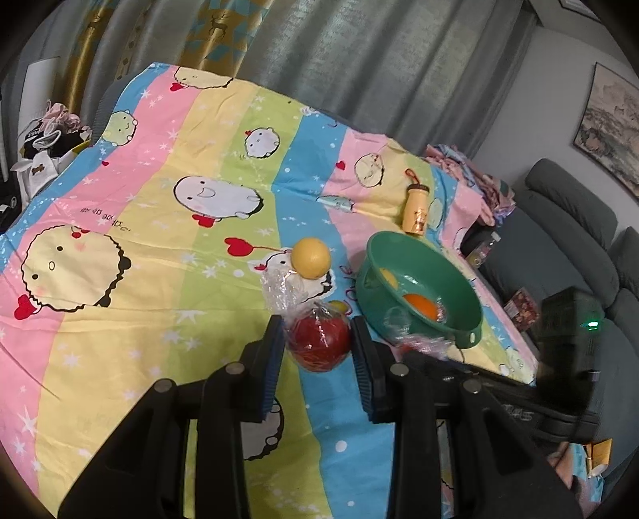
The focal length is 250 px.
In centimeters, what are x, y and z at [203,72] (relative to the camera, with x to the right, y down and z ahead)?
(-28.1, -45.2, 40.5)

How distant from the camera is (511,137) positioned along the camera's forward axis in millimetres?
1012

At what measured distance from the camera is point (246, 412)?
0.06 m

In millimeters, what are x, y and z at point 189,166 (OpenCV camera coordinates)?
(-273, -197, 431)

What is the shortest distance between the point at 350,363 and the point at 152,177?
1.440 ft

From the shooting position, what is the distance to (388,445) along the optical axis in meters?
0.18

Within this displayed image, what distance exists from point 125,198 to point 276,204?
0.928 feet

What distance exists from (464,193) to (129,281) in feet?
3.03

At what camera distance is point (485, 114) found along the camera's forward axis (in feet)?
3.55

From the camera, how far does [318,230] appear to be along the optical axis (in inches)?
17.60

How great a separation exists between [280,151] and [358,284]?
0.36 metres

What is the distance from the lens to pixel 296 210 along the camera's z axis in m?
0.47

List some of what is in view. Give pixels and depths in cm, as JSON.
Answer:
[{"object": "wrapped red apple", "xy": [320, 343], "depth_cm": 10.5}]

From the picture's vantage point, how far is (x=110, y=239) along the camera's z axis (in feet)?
0.71

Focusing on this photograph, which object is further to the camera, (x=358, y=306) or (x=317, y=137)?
(x=317, y=137)

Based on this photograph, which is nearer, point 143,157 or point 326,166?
point 143,157

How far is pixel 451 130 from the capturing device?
1.14 meters

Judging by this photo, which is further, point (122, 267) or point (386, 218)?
point (386, 218)
